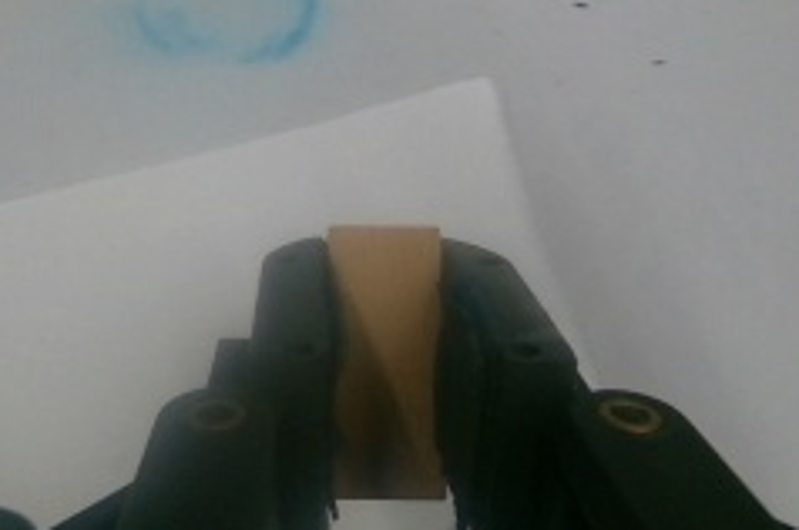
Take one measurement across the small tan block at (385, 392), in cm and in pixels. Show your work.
True size: about 3.6 cm
Endpoints: (384, 225), (387, 497)
Apparent size = sqrt((387 - 384)^2 + (497 - 225)^2) = 272 px
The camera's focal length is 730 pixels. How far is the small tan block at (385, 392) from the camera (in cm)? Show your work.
Distance from the camera = focal length * true size / apparent size = 730 * 3.6 / 272 = 9.7 cm
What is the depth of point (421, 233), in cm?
9.8
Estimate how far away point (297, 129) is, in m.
0.18
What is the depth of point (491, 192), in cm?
17.9
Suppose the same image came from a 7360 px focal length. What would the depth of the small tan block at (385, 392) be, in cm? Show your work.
Distance from the camera = focal length * true size / apparent size = 7360 * 3.6 / 272 = 97.4 cm
